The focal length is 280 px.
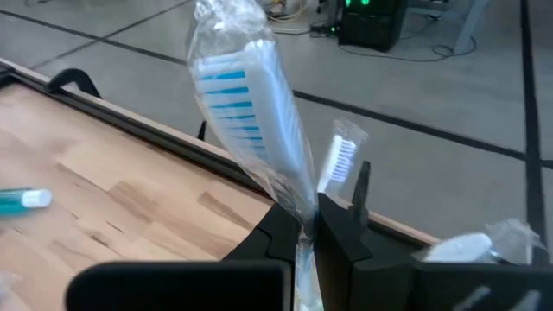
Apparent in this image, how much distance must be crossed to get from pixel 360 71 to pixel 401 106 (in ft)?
1.76

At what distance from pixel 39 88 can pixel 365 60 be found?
7.556 ft

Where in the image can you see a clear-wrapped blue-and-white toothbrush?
(246, 104)

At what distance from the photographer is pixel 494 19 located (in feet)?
9.38

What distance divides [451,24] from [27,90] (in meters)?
3.40

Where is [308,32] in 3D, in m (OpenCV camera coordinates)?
(0.328, -1.269, 2.850)

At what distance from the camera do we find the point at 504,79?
2.08 meters

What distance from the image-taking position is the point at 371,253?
0.06 meters

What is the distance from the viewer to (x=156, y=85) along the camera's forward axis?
220.9cm

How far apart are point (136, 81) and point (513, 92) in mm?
2819

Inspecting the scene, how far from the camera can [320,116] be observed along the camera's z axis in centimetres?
186.7

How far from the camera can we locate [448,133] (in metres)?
1.68

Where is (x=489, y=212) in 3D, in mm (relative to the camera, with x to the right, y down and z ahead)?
(987, 255, 1290)

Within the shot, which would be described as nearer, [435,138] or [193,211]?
[193,211]

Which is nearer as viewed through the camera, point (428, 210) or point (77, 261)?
point (77, 261)

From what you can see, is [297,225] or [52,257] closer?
[297,225]

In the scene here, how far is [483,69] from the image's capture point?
7.183ft

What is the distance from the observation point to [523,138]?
1620mm
